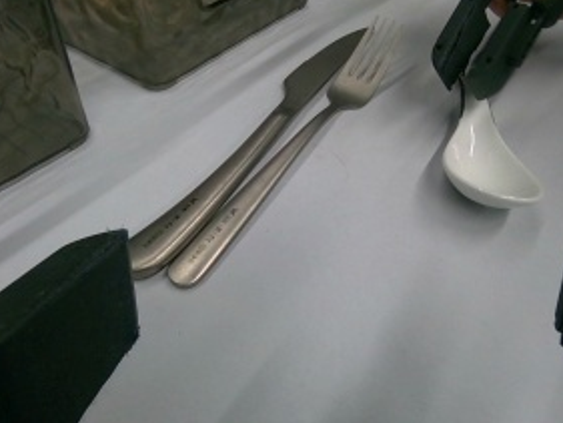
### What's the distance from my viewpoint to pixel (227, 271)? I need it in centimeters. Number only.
16.4

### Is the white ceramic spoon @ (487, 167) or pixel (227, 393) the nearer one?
pixel (227, 393)

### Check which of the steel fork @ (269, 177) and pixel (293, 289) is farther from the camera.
steel fork @ (269, 177)

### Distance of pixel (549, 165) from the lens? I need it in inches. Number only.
8.6

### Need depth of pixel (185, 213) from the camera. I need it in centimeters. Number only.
17.8

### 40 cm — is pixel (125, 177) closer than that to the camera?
yes

